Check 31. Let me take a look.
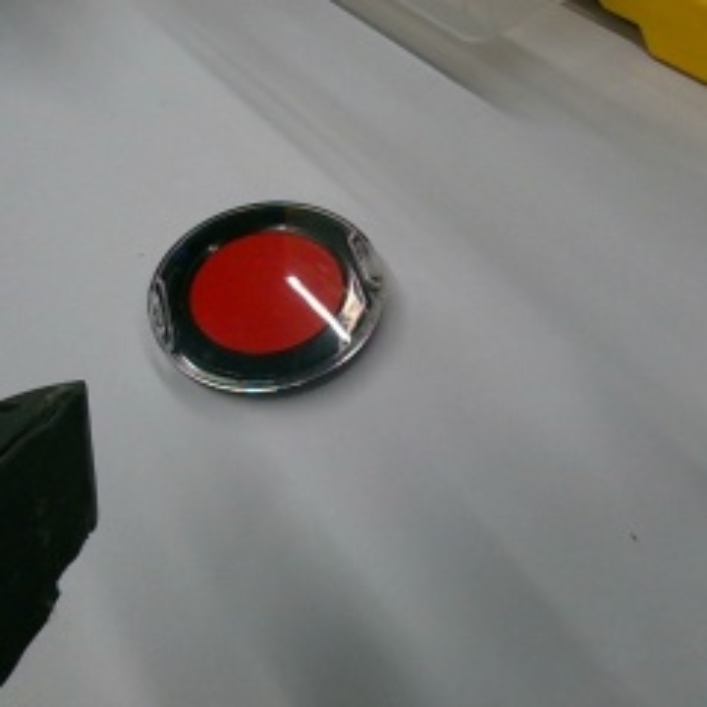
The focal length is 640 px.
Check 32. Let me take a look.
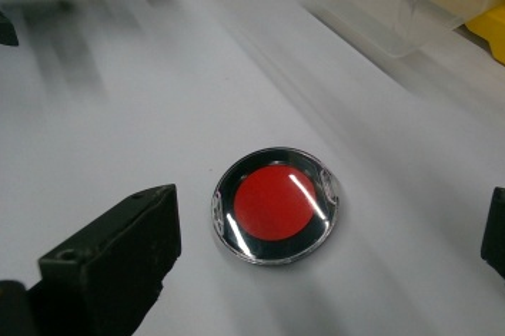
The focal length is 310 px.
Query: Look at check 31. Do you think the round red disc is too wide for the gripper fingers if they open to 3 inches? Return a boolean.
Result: false
